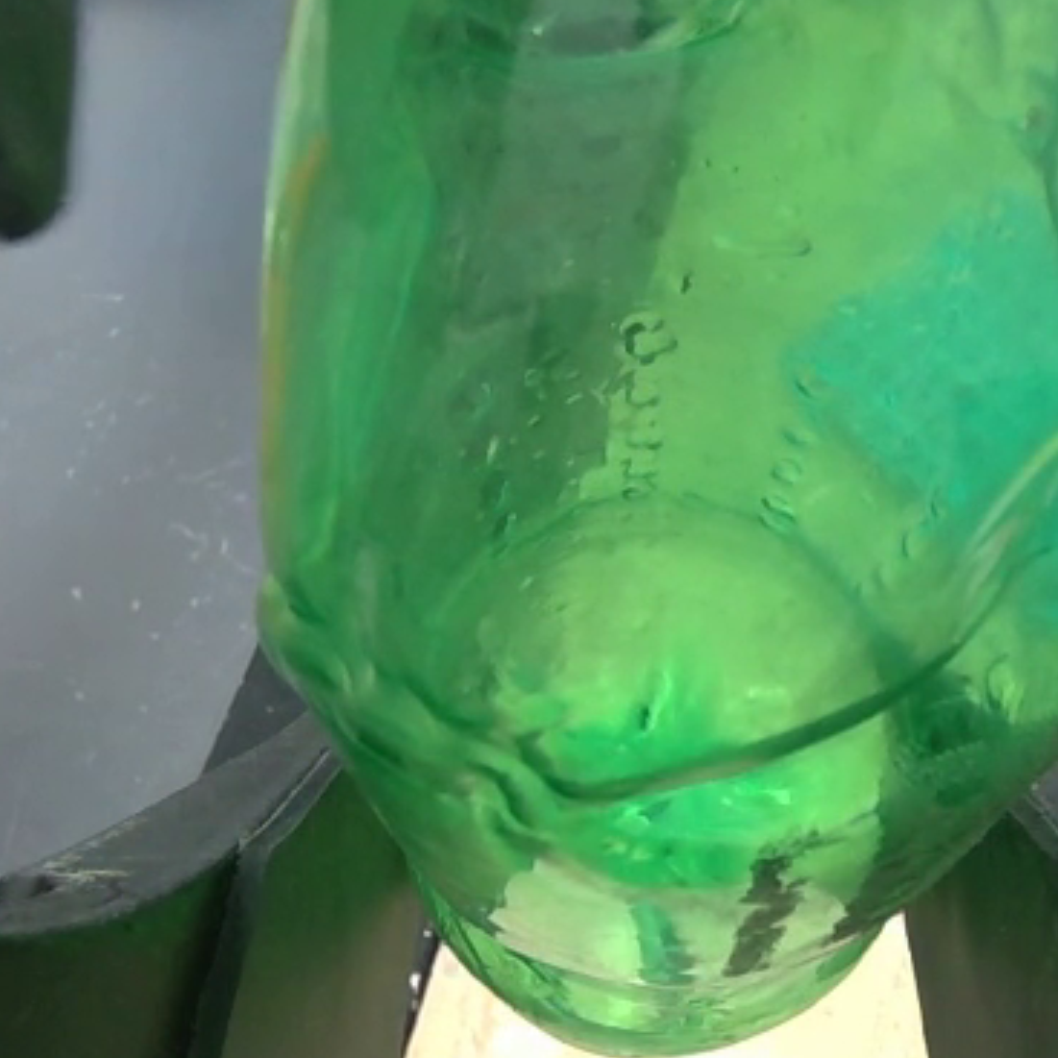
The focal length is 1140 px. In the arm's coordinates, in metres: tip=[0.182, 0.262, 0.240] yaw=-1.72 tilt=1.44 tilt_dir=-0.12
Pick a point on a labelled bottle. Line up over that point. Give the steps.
Labelled bottle: pixel (765, 307)
Where the gripper would land: (846, 997)
Offset right in the picture: about 0.026 m (as if seen from straight overhead; perspective puts the point's pixel left of the landing spot)
Offset up in the picture: about -0.021 m (as if seen from straight overhead; perspective puts the point's pixel above the landing spot)
Picture right, in the arm's axes = (cos(yaw), sin(yaw)) = (cos(-1.72), sin(-1.72)) = (-0.149, -0.989)
Picture up, in the arm's axes = (-sin(yaw), cos(yaw)) = (0.989, -0.149)
Move = offset right * picture right + offset up * picture up = 0.026 * (-0.149, -0.989) + (-0.021) * (0.989, -0.149) = (-0.025, -0.023) m
New position = tip + move = (0.182, 0.262) + (-0.025, -0.023) = (0.157, 0.239) m
Distance to move = sqrt((-0.025)^2 + (-0.023)^2) = 0.034 m
Lined up already (within 0.02 m)? 0.034 >= 0.02, so no
